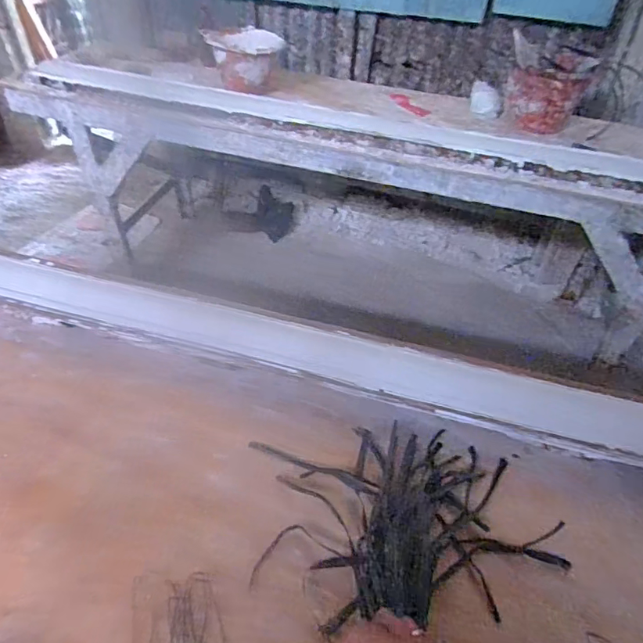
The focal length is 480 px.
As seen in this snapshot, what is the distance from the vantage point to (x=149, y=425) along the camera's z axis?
0.843m

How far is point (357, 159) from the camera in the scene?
57.87 inches

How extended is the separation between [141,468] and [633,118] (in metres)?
2.301

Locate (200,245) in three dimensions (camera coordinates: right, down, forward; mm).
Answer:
(-692, -437, 2754)

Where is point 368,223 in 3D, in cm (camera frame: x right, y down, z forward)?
(27.2, -56.3, 276.1)

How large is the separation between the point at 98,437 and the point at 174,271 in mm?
2007

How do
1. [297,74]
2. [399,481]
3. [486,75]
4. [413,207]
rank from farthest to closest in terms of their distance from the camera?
[413,207], [297,74], [486,75], [399,481]

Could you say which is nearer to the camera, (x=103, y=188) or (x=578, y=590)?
(x=578, y=590)

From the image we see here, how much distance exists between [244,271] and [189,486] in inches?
80.72

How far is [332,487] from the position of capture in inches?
25.27

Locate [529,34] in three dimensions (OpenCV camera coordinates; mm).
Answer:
(925, -1276, 2135)

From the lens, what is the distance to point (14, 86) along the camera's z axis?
169.5 centimetres

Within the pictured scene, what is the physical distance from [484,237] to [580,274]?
56.1 centimetres

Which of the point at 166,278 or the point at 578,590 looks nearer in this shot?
the point at 578,590

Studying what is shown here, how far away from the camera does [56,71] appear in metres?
1.669

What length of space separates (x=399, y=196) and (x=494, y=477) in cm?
224.4

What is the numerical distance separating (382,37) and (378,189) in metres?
0.745

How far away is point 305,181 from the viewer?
267.8 centimetres

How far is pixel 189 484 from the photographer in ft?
2.651

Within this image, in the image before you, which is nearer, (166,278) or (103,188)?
(103,188)

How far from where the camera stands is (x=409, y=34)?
2.221m

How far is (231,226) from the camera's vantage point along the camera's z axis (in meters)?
2.774

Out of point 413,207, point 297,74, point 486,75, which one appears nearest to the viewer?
point 486,75
